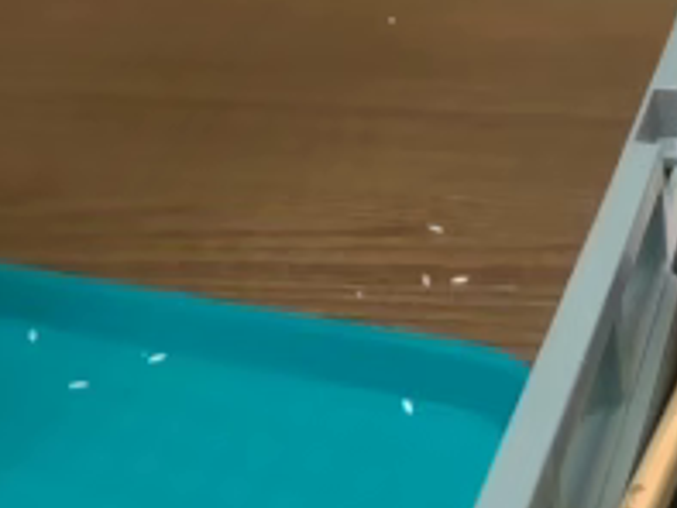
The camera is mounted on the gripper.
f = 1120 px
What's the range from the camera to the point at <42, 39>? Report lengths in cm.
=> 67.8
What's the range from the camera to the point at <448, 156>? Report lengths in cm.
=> 48.7
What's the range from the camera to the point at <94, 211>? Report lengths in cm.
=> 50.4
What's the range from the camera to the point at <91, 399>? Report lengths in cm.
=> 39.3
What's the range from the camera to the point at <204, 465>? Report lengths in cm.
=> 35.7
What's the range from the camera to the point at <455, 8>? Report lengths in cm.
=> 61.4
